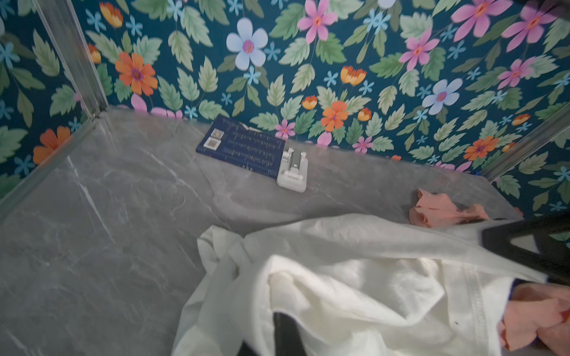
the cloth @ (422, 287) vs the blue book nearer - The cloth
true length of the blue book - 18.4 cm
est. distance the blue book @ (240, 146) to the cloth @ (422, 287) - 39.7 cm
